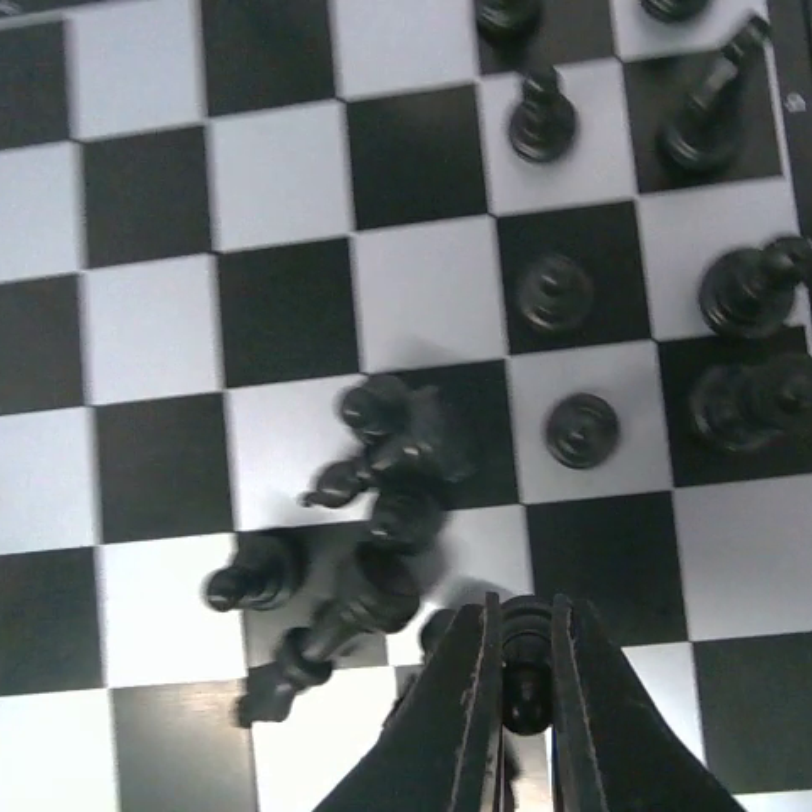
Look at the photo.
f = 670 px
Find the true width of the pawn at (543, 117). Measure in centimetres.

1.4 cm

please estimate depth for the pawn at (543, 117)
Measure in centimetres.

13.4 cm

